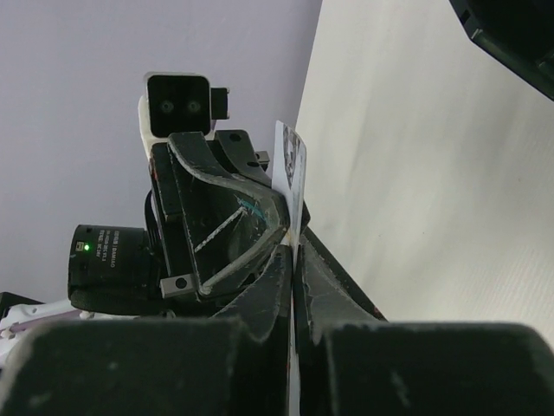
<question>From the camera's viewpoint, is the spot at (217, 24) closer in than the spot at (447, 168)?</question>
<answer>no</answer>
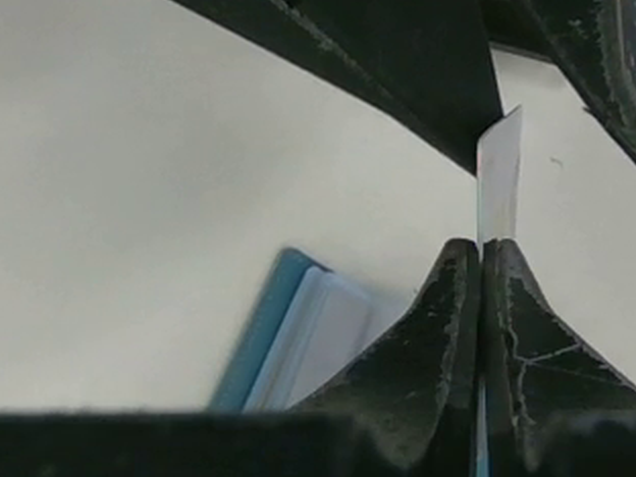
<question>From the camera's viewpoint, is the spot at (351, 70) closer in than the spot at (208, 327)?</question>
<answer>yes</answer>
